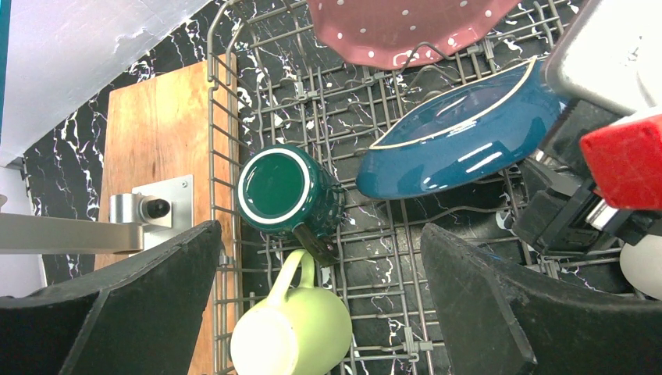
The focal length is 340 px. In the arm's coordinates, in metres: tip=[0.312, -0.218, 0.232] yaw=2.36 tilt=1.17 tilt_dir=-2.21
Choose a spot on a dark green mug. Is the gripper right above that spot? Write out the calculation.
Dark green mug: at (290, 197)
Where the gripper would land: (386, 262)
Gap right in the image ≈ -0.065 m
Gap up in the image ≈ 0.050 m
Image right, in the arm's axes = (cos(yaw), sin(yaw)) = (cos(2.36), sin(2.36)) = (-0.710, 0.704)
Image up, in the arm's axes = (-sin(yaw), cos(yaw)) = (-0.704, -0.710)
Move = gap right * image right + gap up * image up = -0.065 * (-0.710, 0.704) + 0.050 * (-0.704, -0.710) = (0.011, -0.081) m
New position = tip + move = (0.312, -0.218) + (0.011, -0.081) = (0.323, -0.299) m
Length of the move = sqrt(0.011^2 + (-0.081)^2) = 0.082 m
Lined up (within 0.02 m)? 0.082 >= 0.02, so no
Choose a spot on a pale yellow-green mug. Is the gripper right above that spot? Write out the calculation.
Pale yellow-green mug: at (293, 332)
Where the gripper would land: (386, 262)
Gap right in the image ≈ -0.053 m
Gap up in the image ≈ -0.056 m
Image right, in the arm's axes = (cos(yaw), sin(yaw)) = (cos(2.36), sin(2.36)) = (-0.710, 0.704)
Image up, in the arm's axes = (-sin(yaw), cos(yaw)) = (-0.704, -0.710)
Move = gap right * image right + gap up * image up = -0.053 * (-0.710, 0.704) + (-0.056) * (-0.704, -0.710) = (0.077, 0.002) m
New position = tip + move = (0.312, -0.218) + (0.077, 0.002) = (0.389, -0.216) m
Length of the move = sqrt(0.077^2 + 0.002^2) = 0.077 m
Lined up (within 0.02 m)? 0.077 >= 0.02, so no
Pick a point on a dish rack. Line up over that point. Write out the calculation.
Dish rack: at (318, 103)
Where the gripper would land: (386, 262)
Gap right in the image ≈ -0.074 m
Gap up in the image ≈ 0.193 m
Image right, in the arm's axes = (cos(yaw), sin(yaw)) = (cos(2.36), sin(2.36)) = (-0.710, 0.704)
Image up, in the arm's axes = (-sin(yaw), cos(yaw)) = (-0.704, -0.710)
Move = gap right * image right + gap up * image up = -0.074 * (-0.710, 0.704) + 0.193 * (-0.704, -0.710) = (-0.083, -0.189) m
New position = tip + move = (0.312, -0.218) + (-0.083, -0.189) = (0.229, -0.407) m
Length of the move = sqrt((-0.083)^2 + (-0.189)^2) = 0.206 m
Already lined up (within 0.02 m)? 0.206 >= 0.02, so no
